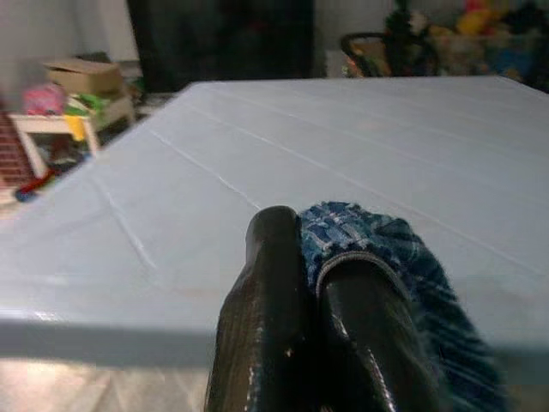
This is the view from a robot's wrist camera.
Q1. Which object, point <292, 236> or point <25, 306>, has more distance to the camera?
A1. Point <25, 306>

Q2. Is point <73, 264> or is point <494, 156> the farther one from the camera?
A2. Point <494, 156>

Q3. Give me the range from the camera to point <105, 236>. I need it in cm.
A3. 30.0 cm

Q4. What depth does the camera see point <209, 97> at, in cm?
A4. 81.0 cm

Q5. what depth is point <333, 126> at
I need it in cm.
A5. 55.0 cm

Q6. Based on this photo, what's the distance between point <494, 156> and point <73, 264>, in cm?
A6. 48.0 cm

